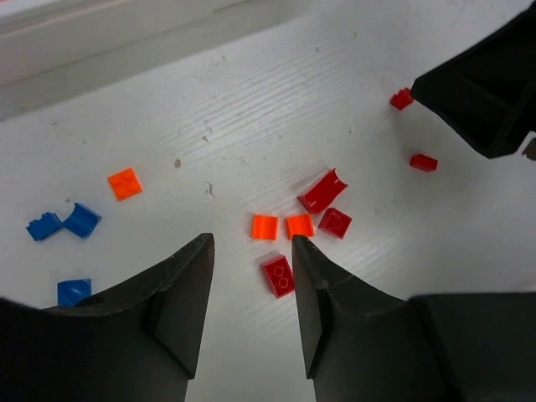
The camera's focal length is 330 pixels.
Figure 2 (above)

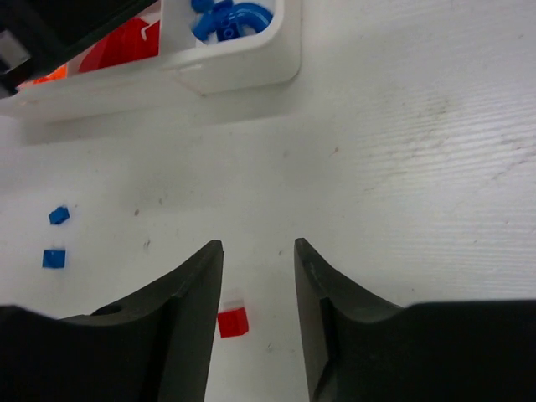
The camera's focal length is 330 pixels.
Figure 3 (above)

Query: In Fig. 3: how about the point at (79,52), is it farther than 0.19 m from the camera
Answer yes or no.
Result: No.
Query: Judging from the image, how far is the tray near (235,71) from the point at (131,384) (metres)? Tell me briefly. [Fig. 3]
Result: About 0.173 m, straight-line.
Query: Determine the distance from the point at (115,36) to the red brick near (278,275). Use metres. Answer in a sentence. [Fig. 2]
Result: The distance is about 0.178 m.
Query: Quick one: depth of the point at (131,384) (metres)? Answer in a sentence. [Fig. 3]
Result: It's 0.062 m away.
